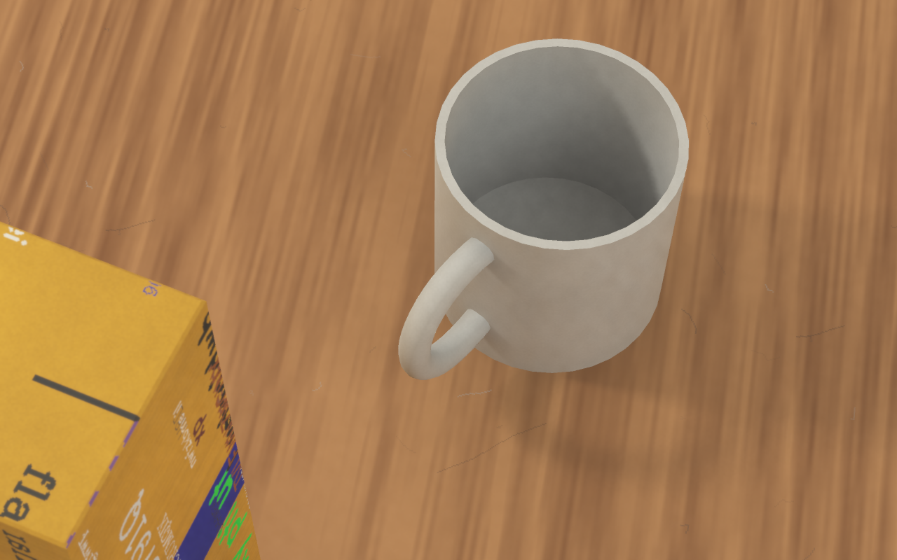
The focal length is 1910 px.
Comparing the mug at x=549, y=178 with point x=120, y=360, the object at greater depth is the mug at x=549, y=178.
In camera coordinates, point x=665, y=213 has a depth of 22.7 inches.
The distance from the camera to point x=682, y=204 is 26.3 inches.
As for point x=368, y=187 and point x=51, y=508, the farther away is point x=368, y=187.
